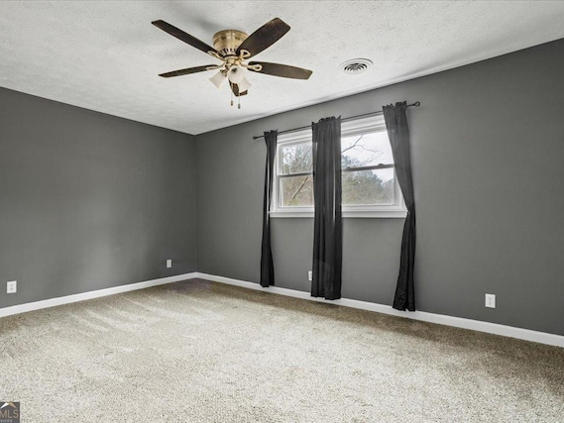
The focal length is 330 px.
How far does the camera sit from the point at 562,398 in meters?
1.99

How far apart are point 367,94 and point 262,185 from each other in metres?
1.90

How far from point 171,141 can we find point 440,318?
4.60 m

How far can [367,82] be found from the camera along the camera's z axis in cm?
360

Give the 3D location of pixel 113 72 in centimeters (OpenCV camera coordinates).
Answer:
(-169, -139, 324)

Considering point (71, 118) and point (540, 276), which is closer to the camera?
point (540, 276)

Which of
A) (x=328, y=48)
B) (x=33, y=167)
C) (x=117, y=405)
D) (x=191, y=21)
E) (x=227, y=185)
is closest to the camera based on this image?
(x=117, y=405)

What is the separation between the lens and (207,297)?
4.33 meters

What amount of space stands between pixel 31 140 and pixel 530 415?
5156mm

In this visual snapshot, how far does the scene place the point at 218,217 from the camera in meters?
5.40

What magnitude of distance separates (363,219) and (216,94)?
89.2 inches

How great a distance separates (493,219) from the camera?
305 cm

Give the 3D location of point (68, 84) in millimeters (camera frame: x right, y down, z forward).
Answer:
(-2328, -1385, 3514)

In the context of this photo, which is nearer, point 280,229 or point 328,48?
point 328,48

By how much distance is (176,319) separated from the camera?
11.3 feet

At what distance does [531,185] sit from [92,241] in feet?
16.3

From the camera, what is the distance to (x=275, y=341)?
9.42ft

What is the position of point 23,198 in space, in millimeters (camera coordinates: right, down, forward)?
(-3009, -149, 3729)

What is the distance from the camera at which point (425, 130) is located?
3.43 metres

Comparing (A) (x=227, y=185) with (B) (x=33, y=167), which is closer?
(B) (x=33, y=167)

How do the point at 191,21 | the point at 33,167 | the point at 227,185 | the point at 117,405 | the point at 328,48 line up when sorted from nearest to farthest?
the point at 117,405
the point at 191,21
the point at 328,48
the point at 33,167
the point at 227,185

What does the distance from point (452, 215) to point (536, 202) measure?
66 cm

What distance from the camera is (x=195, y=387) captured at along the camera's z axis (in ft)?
6.82
